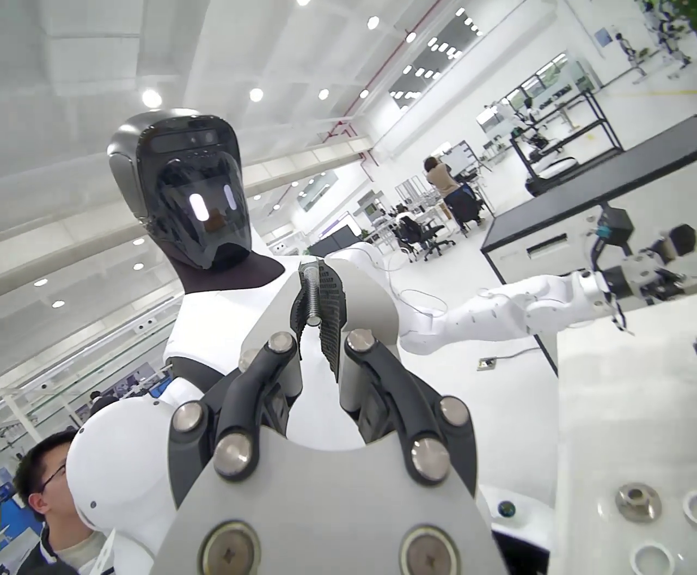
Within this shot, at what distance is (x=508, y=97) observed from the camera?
506.0 centimetres

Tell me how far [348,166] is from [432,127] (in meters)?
2.319

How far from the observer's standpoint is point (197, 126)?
0.339 m

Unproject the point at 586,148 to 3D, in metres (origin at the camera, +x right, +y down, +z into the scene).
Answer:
(3.311, -1.698, 3.159)

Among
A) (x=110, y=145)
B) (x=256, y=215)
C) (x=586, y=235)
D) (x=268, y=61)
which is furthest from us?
(x=256, y=215)

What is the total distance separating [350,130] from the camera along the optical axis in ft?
23.987

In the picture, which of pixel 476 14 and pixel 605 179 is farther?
pixel 476 14

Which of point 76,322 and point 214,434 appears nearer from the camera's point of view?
point 214,434

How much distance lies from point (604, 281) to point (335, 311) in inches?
20.87

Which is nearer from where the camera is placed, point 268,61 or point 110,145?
point 110,145

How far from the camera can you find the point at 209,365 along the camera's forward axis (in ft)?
1.012

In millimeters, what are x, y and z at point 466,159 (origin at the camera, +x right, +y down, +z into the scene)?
(2737, -2465, 5333)

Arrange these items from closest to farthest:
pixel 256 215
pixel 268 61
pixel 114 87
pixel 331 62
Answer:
1. pixel 114 87
2. pixel 268 61
3. pixel 331 62
4. pixel 256 215

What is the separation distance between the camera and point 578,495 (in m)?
0.357

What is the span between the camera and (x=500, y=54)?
5.066 meters

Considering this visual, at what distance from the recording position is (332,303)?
0.115 meters

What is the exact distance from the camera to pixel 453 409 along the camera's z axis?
0.070 meters

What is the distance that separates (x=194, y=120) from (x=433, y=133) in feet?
24.300

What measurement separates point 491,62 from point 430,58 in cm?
140.3

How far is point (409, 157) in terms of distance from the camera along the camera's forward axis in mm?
6893

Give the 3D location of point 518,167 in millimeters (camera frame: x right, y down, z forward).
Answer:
(3335, -2005, 4585)

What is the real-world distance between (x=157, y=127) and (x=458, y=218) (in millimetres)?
4338

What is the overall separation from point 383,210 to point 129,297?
6083 millimetres
